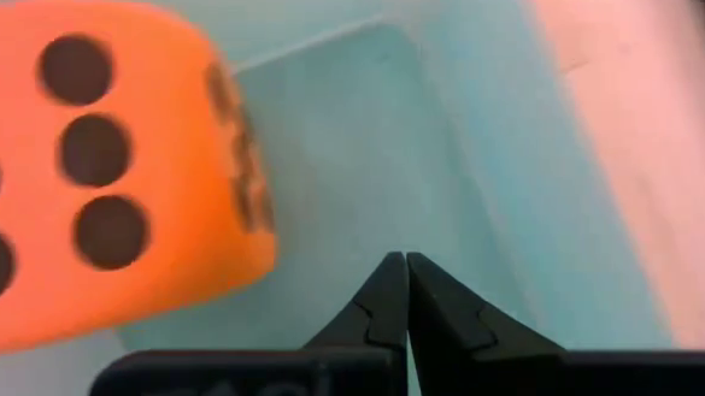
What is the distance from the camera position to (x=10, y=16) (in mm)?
76

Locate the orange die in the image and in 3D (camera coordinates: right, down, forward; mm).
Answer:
(99,164), at (-48, -6, 76)

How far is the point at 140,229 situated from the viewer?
0.079 meters

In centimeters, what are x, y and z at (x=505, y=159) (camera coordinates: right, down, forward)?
(6.4, -1.6, 16.3)

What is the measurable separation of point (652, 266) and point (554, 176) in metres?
0.058

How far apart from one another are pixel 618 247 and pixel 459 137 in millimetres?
83

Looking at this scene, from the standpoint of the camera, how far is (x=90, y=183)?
3.00 inches

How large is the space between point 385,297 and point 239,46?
0.420 feet

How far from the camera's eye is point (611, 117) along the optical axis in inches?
6.54

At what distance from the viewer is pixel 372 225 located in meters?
0.158

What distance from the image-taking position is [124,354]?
0.495 feet

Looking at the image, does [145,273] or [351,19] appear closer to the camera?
[145,273]

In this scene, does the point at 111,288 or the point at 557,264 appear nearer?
the point at 111,288

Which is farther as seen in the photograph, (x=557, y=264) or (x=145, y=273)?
(x=557, y=264)

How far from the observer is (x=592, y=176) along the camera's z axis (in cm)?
16.4

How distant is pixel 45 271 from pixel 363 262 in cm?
10.5

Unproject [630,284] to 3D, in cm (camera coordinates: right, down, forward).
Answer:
(11.9, 3.7, 16.2)

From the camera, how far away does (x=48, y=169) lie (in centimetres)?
7.4
